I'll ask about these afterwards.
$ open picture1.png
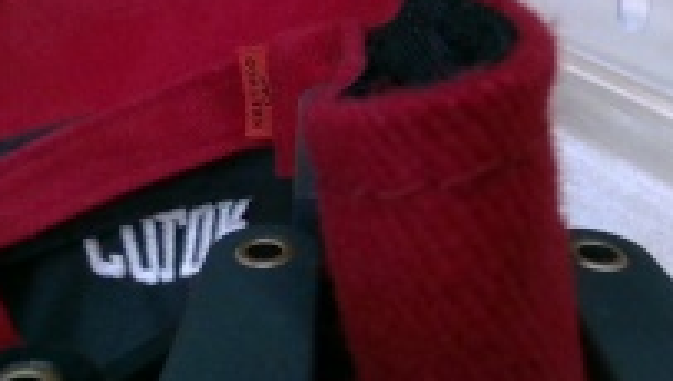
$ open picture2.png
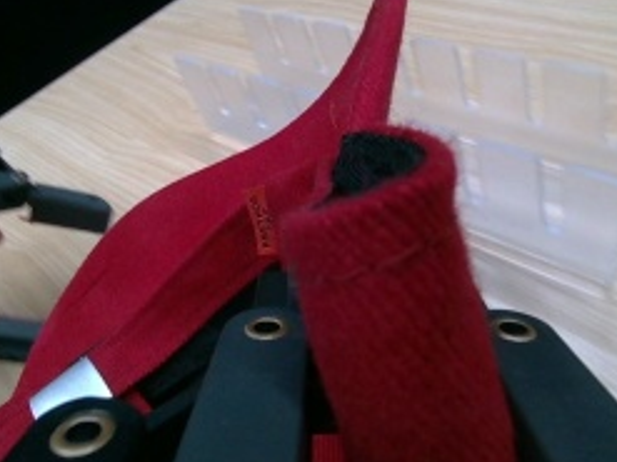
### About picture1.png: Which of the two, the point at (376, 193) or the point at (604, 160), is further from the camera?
the point at (604, 160)

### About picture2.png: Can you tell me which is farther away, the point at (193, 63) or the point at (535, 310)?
the point at (193, 63)

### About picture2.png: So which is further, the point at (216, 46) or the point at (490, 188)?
the point at (216, 46)

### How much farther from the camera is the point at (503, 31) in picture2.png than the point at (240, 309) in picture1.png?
0.335 m

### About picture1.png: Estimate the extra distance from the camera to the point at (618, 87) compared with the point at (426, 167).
0.195 m

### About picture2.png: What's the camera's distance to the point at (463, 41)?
0.412 m

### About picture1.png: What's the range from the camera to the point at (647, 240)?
0.220 m

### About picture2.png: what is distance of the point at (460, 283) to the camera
0.055 m

